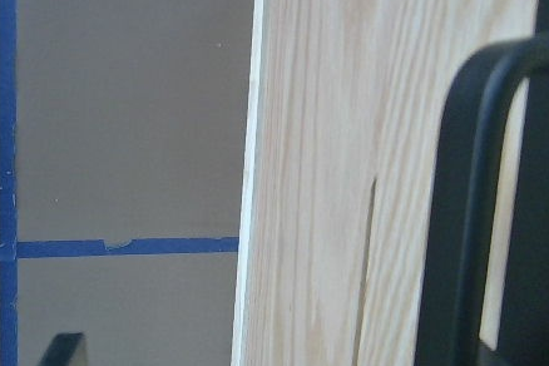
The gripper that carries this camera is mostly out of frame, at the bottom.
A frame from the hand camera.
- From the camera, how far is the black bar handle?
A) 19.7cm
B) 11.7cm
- B
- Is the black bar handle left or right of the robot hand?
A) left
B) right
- B
